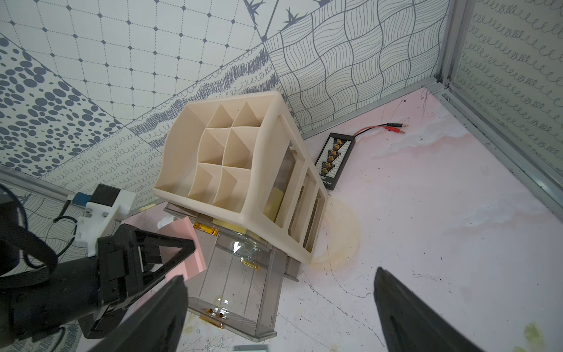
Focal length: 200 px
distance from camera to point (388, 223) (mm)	384
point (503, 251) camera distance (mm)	300
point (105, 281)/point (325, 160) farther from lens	point (325, 160)
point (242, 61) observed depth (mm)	438
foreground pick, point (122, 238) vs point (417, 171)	point (122, 238)
